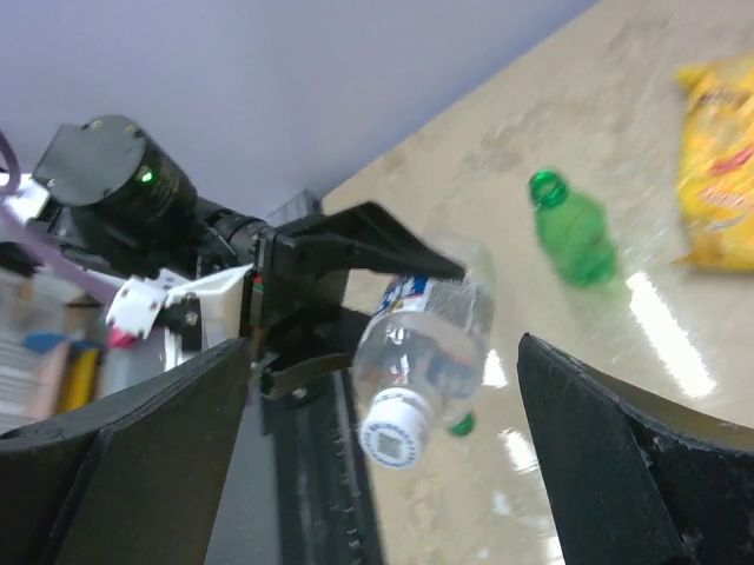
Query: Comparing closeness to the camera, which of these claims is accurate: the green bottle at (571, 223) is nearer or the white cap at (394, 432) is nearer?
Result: the white cap is nearer
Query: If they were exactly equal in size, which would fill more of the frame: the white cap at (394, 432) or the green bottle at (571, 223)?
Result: the white cap
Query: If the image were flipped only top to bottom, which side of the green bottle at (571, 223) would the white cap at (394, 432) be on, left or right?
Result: left
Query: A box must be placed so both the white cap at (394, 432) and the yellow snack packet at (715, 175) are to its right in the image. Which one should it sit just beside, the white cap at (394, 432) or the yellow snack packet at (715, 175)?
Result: the white cap
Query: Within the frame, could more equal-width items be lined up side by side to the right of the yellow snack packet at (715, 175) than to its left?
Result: no
